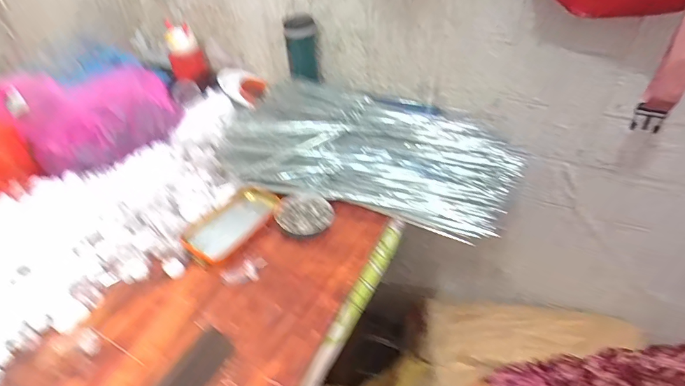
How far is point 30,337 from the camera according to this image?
1.621 ft

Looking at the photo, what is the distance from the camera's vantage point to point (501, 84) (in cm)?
75.8

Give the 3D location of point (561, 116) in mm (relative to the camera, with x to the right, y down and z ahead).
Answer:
(387, -135, 748)

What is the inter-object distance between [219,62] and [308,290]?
691 millimetres

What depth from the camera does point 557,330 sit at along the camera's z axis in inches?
34.60

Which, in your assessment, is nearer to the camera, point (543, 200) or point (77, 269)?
point (77, 269)

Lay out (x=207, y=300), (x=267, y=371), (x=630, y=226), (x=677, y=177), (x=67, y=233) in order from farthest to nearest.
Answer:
(x=630, y=226) → (x=677, y=177) → (x=67, y=233) → (x=207, y=300) → (x=267, y=371)

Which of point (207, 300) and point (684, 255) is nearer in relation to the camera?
point (207, 300)

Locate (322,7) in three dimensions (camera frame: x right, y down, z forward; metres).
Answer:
(-0.039, -0.356, 0.816)

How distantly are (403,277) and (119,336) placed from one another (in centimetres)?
83.4

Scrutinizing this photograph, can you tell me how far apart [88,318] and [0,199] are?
0.30 meters

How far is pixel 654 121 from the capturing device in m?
0.56

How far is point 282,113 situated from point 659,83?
56.6 centimetres

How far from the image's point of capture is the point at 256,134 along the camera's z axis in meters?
0.73

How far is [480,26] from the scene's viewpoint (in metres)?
0.72

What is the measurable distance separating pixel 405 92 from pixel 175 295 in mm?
563

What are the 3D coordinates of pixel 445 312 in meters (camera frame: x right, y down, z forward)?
(0.230, 0.267, 0.950)

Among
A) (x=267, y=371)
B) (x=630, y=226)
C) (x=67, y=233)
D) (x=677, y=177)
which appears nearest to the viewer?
(x=267, y=371)

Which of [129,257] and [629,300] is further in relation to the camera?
[629,300]

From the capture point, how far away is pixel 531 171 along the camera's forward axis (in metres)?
0.84

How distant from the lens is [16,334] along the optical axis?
0.49 meters

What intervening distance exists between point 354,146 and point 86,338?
45.2cm

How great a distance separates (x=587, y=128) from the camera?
740 millimetres
